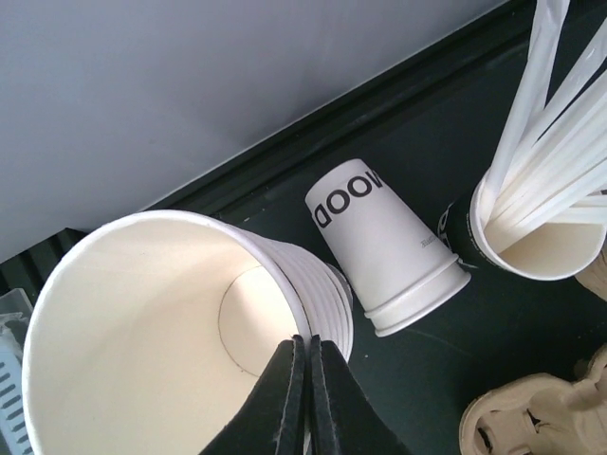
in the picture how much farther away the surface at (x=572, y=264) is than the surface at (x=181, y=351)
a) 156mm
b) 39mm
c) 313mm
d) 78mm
d
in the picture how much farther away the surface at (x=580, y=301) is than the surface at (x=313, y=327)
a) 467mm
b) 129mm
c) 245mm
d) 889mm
c
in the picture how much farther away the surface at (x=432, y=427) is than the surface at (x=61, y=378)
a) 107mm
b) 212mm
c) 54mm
b
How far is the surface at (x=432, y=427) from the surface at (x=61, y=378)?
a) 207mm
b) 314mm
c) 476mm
b
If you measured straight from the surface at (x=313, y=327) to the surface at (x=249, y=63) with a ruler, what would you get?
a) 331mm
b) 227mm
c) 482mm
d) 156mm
b
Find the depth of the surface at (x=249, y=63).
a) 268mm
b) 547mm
a
